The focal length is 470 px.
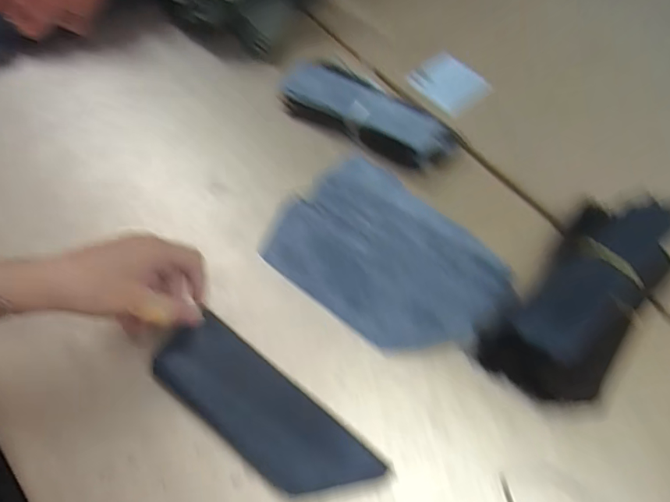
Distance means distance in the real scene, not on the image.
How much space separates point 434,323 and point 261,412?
0.168 meters

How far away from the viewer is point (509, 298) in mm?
431

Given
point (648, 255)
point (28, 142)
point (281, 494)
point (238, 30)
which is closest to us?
point (281, 494)

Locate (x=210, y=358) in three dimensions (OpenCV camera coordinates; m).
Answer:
(-0.100, 0.088, 0.383)

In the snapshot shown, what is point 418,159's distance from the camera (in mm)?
521

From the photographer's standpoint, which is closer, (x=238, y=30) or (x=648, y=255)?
(x=648, y=255)

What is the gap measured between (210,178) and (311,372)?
0.237m

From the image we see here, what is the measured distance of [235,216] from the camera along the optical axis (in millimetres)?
492

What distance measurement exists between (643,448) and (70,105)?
2.173 feet

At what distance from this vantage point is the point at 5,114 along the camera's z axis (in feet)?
1.728

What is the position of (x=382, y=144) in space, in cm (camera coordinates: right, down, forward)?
(5.2, -11.7, 52.0)

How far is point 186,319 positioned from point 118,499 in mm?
140

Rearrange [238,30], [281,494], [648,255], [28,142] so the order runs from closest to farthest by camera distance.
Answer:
1. [281,494]
2. [648,255]
3. [28,142]
4. [238,30]

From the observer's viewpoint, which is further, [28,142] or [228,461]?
[28,142]

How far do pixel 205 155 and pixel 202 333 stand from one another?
0.225 metres

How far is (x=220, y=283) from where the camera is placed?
1.470ft

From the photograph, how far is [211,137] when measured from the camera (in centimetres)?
54.2

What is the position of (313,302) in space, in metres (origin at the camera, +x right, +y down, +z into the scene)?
(-0.020, 0.049, 0.447)

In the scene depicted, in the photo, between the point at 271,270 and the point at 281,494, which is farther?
the point at 271,270

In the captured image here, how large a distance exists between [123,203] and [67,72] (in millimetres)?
208

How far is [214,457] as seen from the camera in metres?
0.366

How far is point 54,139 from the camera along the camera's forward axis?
0.516m

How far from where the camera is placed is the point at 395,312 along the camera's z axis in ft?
1.393
